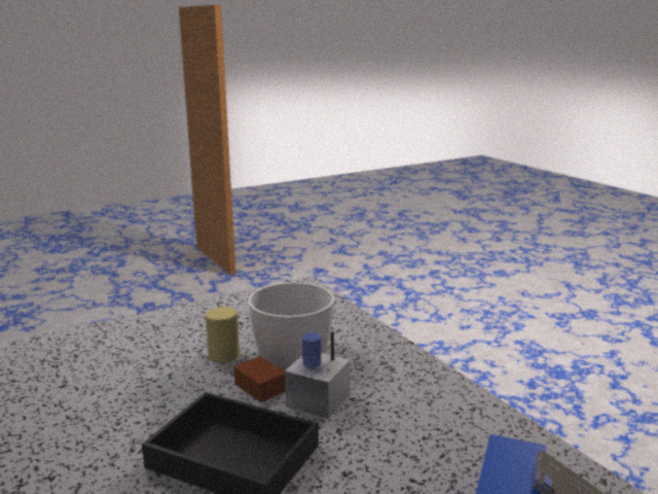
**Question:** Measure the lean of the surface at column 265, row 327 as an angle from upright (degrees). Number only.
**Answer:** 6

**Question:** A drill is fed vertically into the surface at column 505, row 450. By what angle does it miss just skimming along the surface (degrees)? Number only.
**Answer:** 90

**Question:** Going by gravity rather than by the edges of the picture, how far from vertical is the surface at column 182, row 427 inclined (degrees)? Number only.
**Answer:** 1

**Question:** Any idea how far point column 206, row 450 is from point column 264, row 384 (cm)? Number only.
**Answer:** 12.9

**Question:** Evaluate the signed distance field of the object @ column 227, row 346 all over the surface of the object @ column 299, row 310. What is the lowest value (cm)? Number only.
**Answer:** 1.9

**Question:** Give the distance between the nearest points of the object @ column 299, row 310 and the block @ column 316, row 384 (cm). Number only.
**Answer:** 3.1

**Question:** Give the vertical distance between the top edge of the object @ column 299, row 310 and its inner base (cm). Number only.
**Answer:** 9.0

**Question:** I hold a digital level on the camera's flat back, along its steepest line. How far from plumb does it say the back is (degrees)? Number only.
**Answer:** 19

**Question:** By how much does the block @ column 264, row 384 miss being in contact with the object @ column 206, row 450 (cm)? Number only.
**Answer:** 5.2

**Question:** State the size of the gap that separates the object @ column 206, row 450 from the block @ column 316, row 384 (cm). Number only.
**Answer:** 5.6

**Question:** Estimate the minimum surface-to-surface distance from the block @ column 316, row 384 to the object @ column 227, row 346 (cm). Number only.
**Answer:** 13.4

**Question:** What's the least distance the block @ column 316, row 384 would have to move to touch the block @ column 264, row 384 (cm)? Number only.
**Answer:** 1.9

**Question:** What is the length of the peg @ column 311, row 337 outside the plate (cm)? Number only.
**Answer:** 3.8

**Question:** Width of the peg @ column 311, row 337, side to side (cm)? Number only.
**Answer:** 2.5

